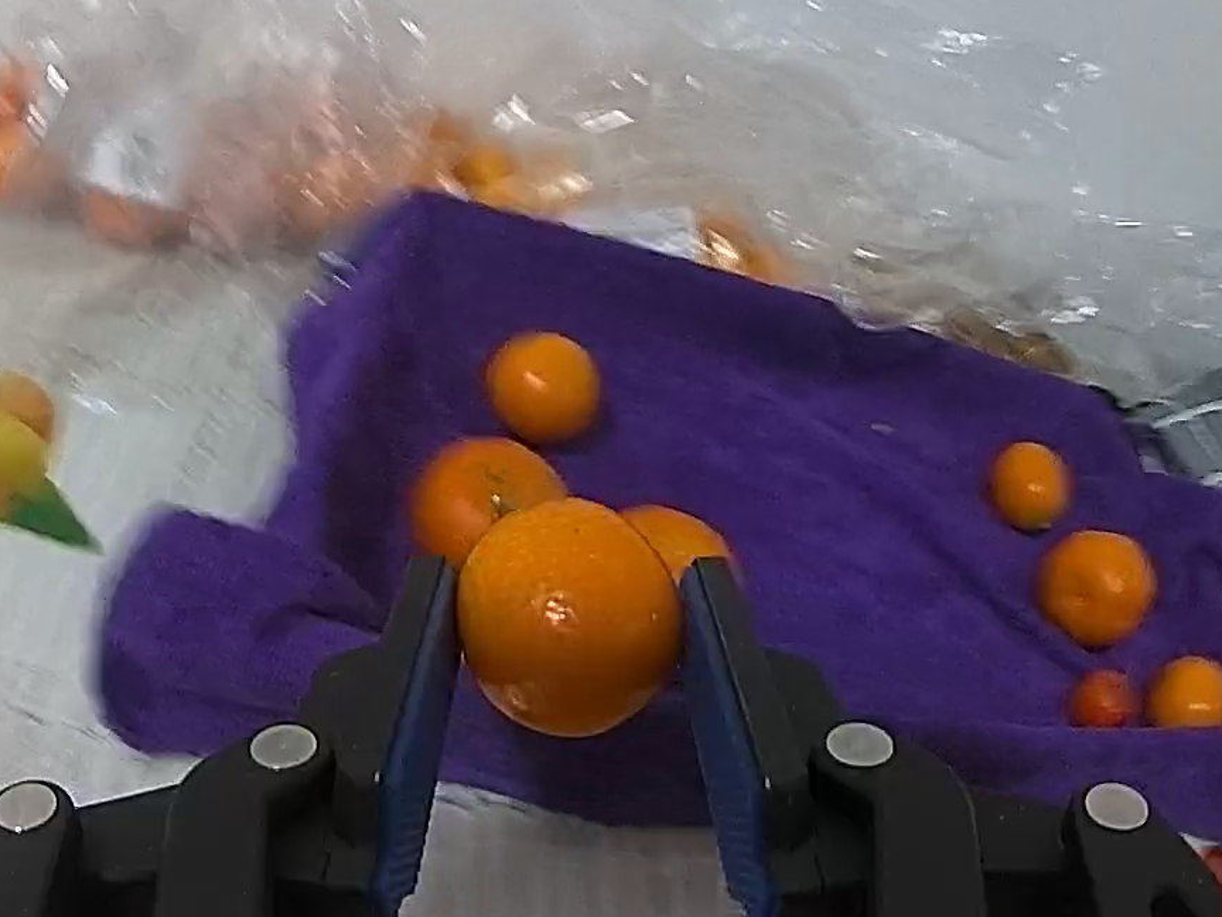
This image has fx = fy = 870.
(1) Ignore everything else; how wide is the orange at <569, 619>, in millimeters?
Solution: Approx. 28 millimeters
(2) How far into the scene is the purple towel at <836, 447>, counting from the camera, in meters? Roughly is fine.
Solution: Approx. 0.32 meters
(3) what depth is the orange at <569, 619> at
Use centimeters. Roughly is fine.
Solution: Approx. 10 centimeters
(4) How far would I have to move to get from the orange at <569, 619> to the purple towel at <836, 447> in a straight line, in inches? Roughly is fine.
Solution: Approx. 9 inches
